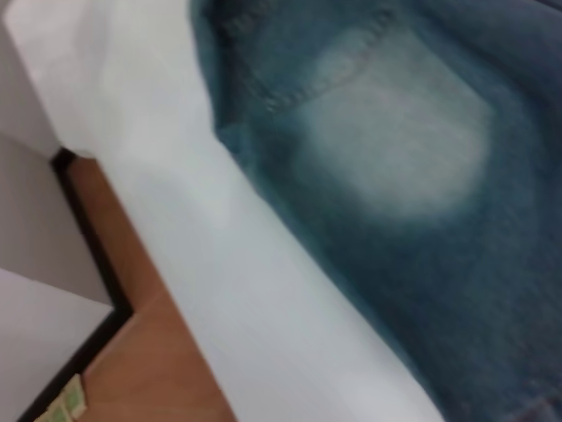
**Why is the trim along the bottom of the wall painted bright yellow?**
It isn't yellow; it's black.

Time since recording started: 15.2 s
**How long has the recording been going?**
15.2 seconds

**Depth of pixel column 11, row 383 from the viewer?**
about 1587mm

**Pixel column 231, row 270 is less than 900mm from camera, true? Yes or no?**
yes

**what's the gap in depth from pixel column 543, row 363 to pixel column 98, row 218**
about 1688mm

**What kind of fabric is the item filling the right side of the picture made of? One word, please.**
Denim

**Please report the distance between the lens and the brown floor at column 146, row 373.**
about 1504mm

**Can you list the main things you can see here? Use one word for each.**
Jeans, table, floor, wall, baseboard

